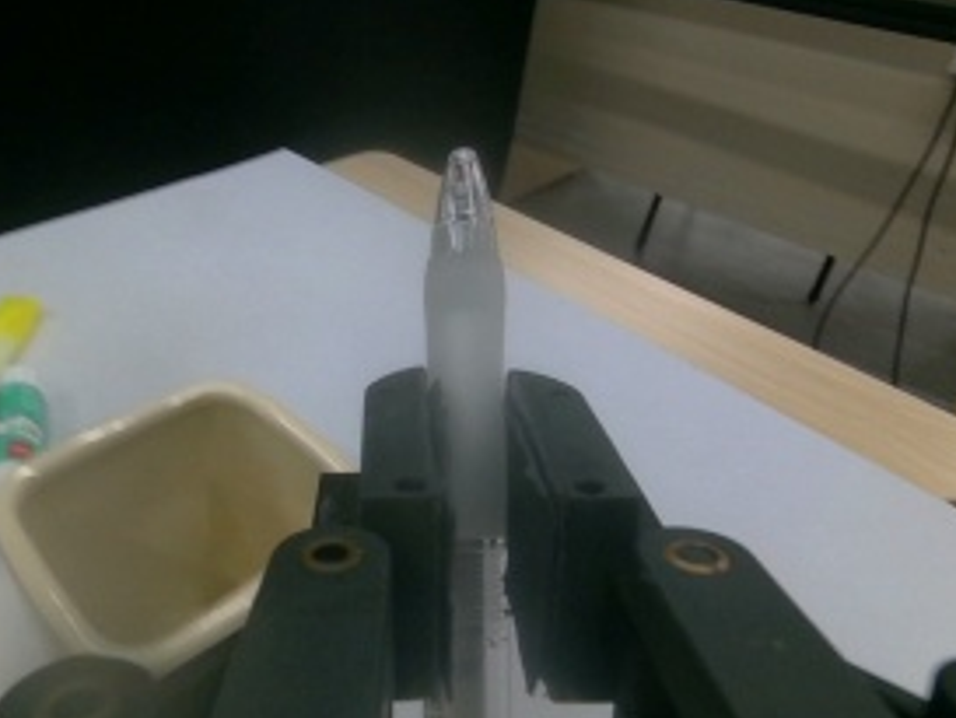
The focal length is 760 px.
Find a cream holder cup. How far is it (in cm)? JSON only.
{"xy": [145, 520], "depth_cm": 23.9}
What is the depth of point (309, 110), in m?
1.017
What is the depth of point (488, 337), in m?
0.090
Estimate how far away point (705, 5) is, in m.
1.406
